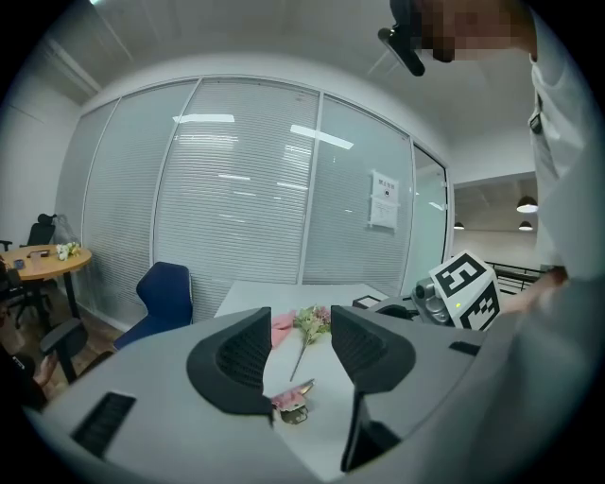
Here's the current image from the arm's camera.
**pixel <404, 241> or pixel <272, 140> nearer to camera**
pixel <272, 140>

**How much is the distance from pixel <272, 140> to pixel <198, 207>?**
69.8 centimetres

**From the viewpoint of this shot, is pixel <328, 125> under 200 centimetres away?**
yes

